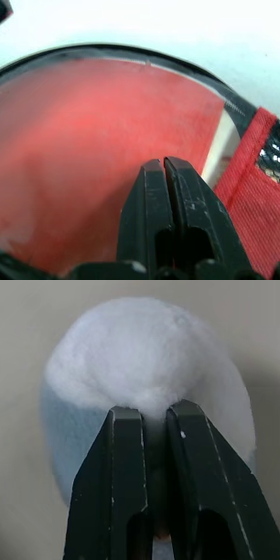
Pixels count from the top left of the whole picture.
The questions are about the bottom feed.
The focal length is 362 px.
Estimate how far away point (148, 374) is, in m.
0.093
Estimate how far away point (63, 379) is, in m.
0.109
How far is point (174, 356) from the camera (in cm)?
9.6
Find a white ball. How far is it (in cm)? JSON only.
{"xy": [143, 358], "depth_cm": 9.5}
